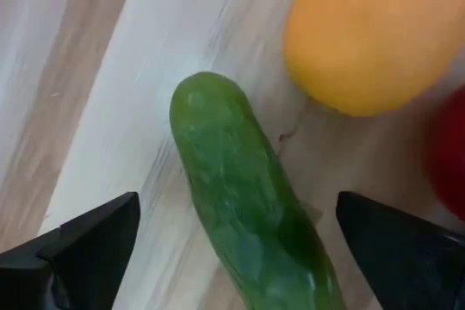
So that the arms' paths don't cross, which object should the right-hand arm in the image handle, the red fruit @ column 455, row 156 or the small glossy green toy cucumber @ column 257, row 223?
the red fruit

Trimming the image upward from its lower edge, which of the red fruit @ column 455, row 156 or the small glossy green toy cucumber @ column 257, row 223 is the last to be trimmed off?
the red fruit

If this photo were printed and then turned round through a full circle, which side would the red fruit @ column 455, row 156 be on, left or right?
right

